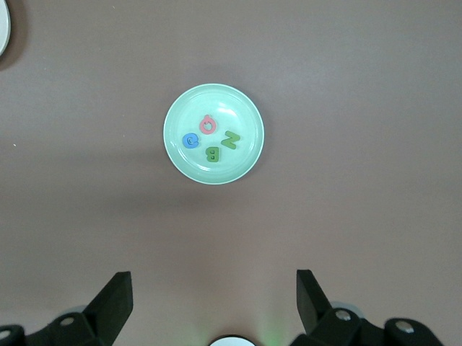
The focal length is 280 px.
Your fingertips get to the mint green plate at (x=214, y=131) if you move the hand 23 mm to the left, 99 mm up and 420 mm forward.
